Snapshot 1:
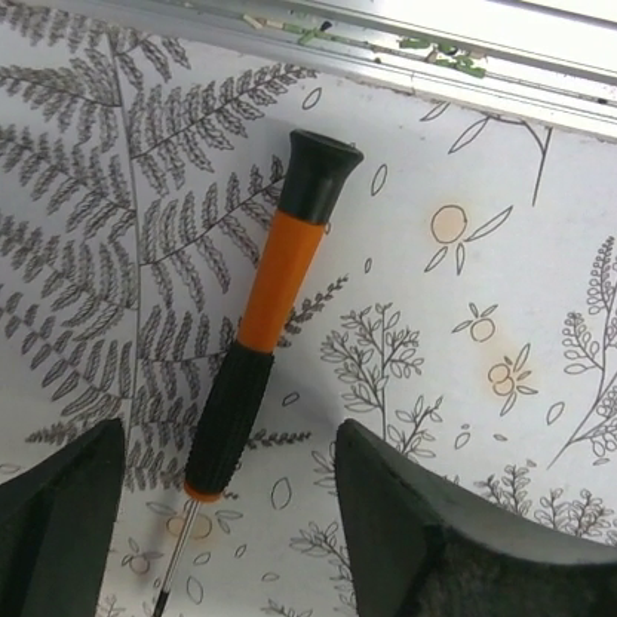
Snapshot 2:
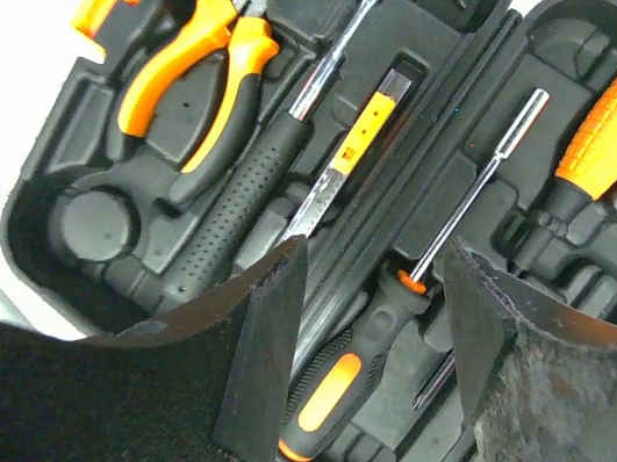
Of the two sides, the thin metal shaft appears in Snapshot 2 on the right.
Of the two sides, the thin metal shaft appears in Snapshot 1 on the left.
